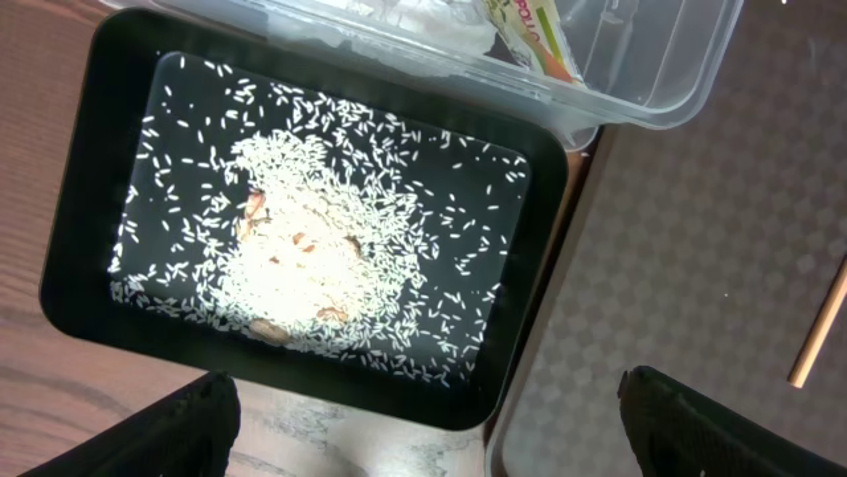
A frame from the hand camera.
Question: Please report the distance between the fingertips and the black tray at x=492, y=355.
A. 299 millimeters
B. 199 millimeters
Answer: B

